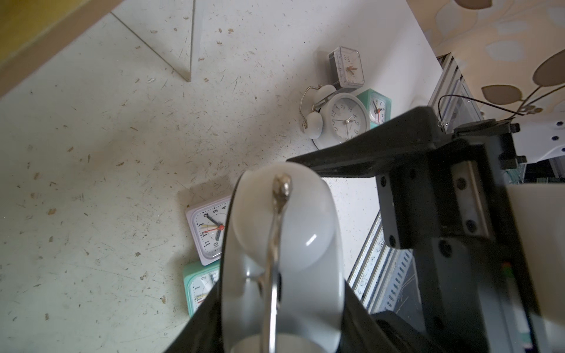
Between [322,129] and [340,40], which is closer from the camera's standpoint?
[322,129]

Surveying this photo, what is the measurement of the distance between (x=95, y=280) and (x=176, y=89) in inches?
7.96

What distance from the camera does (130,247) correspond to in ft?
0.67

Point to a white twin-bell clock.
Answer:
(284, 244)

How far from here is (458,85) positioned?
0.54 metres

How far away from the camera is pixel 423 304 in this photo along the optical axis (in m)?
0.10

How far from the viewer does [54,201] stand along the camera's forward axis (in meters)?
0.18

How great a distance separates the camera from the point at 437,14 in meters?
0.50

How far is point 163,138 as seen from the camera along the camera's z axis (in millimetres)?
222

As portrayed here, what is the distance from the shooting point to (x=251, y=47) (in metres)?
0.28

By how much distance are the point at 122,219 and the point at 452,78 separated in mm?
762

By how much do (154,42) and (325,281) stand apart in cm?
28.3

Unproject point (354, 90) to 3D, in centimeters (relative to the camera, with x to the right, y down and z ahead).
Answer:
(12.7, -13.9, 34.1)

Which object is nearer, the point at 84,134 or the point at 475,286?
the point at 475,286

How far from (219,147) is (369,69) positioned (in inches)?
12.82

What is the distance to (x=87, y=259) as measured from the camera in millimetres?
188

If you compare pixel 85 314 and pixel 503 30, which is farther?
pixel 503 30

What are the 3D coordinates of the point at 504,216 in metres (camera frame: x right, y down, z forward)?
(0.093, 0.016, 0.082)
